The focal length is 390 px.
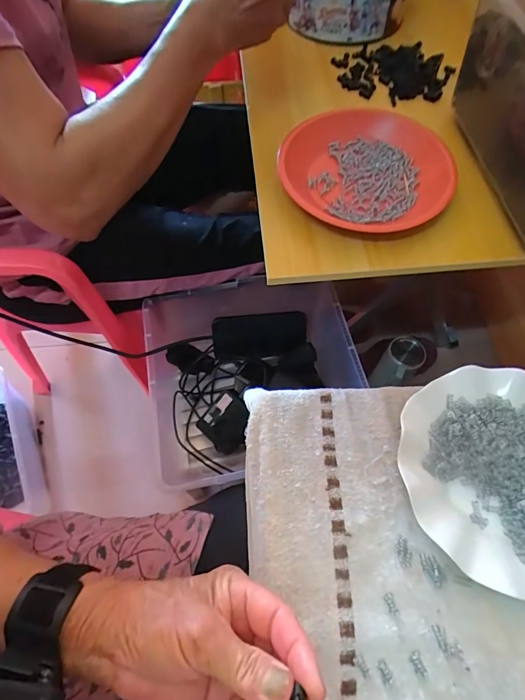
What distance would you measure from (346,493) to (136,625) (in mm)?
185

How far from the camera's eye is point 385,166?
18.47 inches

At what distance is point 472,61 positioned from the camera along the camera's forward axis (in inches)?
17.78

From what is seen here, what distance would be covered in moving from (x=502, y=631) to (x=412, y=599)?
68mm

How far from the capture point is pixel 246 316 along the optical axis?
0.68 meters

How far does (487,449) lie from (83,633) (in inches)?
12.82

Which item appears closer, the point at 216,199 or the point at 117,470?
the point at 216,199

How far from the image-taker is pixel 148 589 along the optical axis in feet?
0.80

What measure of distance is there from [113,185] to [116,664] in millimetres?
364

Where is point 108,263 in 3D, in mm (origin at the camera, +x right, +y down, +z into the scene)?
(-222, -125, 568)

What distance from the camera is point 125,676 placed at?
0.23 metres

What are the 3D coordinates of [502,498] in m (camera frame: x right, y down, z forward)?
(0.199, 0.123, 0.325)

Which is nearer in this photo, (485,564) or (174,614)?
(174,614)

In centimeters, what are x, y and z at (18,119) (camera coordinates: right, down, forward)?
(-19.5, -18.5, 31.5)

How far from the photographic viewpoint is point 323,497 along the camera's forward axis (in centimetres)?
33.5

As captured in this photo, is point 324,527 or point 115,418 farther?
point 115,418

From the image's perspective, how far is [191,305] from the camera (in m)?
0.63

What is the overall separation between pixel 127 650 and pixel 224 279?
1.586 ft

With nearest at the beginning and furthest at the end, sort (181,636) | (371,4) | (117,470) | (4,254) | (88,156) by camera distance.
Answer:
1. (181,636)
2. (88,156)
3. (4,254)
4. (371,4)
5. (117,470)

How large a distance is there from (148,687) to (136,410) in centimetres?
75.0

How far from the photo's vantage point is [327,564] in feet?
1.03

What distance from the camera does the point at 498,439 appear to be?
33.8 cm

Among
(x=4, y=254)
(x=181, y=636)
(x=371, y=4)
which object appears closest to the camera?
(x=181, y=636)
